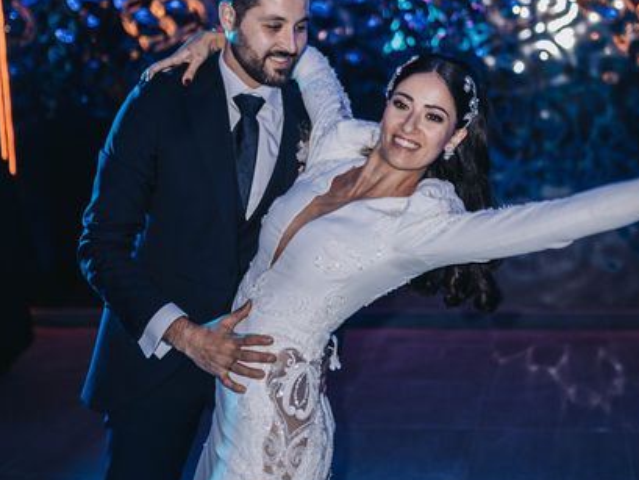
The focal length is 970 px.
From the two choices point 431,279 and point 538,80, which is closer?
point 431,279

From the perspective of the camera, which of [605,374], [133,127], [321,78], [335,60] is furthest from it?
[335,60]

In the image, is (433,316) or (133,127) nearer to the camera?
(133,127)

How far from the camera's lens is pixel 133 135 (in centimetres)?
197

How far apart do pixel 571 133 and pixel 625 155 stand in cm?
32

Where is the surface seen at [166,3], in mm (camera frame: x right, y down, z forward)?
(-872, -1346, 5575)

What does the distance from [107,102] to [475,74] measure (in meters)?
4.01

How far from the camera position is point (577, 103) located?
5223mm

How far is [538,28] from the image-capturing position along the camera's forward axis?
5193 millimetres

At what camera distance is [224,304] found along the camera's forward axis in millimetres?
2054

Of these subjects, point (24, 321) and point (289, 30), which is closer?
point (289, 30)

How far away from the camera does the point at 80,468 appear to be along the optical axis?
372 centimetres

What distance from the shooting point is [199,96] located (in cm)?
206

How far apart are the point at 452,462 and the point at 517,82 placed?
8.01 feet

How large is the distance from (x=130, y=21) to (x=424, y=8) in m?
1.69

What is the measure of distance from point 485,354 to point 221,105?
3164mm

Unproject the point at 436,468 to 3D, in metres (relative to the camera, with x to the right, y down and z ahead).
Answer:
(0.43, 0.83, 3.55)

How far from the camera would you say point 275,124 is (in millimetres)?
2212

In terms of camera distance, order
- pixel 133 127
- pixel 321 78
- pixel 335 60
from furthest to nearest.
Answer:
pixel 335 60, pixel 321 78, pixel 133 127

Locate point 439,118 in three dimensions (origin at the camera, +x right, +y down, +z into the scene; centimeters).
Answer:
(24, -25, 197)

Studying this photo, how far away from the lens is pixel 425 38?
209 inches

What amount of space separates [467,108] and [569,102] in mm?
3426

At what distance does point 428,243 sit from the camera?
175 centimetres
